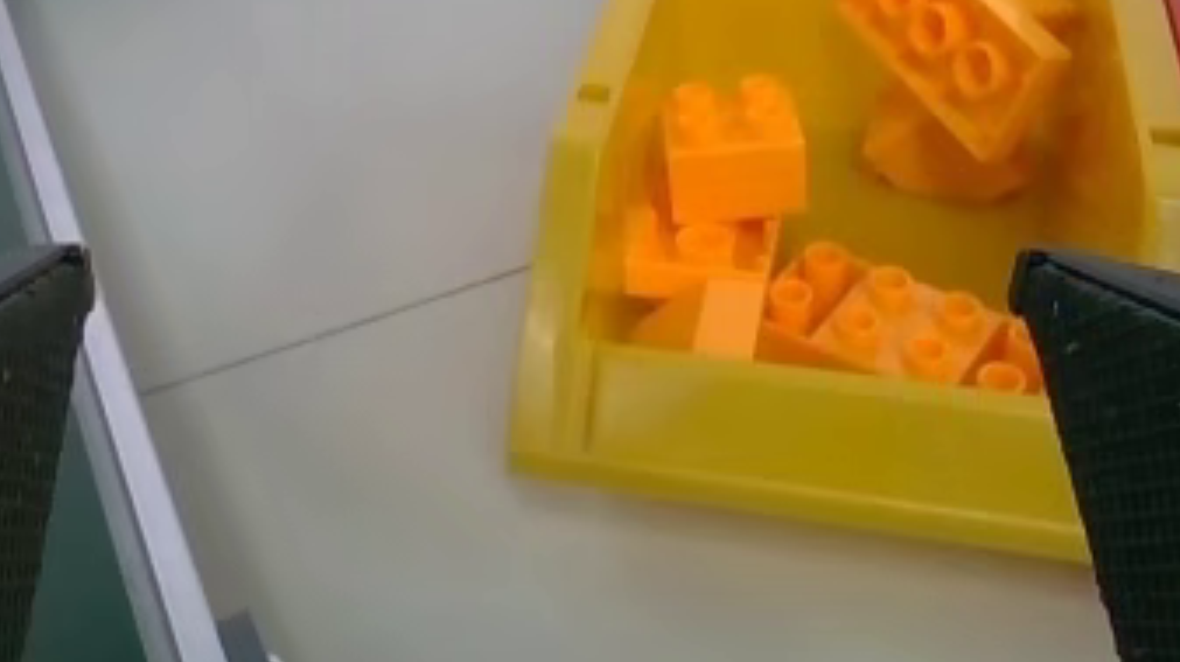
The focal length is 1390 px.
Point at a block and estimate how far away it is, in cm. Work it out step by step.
Location: (733, 145)
Endpoints: (667, 154), (803, 142)
Span in pixels = sqrt((803 - 667)^2 + (154 - 142)^2) = 137 px
Actual span ≈ 3.1 cm
Distance = focal length * actual span / span in pixels = 1390 * 3.1 / 137 = 31.5 cm
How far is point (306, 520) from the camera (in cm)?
29.7
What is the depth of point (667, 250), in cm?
32.0
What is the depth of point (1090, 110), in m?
0.302
